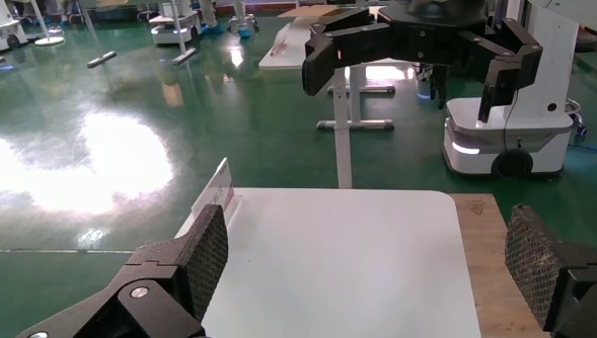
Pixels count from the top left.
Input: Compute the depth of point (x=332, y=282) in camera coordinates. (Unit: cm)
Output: Close to 75.4 cm.
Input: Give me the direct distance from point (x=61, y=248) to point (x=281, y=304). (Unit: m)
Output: approx 1.820 m
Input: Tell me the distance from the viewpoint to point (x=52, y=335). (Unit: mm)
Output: Around 97 mm.
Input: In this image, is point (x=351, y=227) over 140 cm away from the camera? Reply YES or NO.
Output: NO
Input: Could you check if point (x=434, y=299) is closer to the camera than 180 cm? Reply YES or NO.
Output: YES
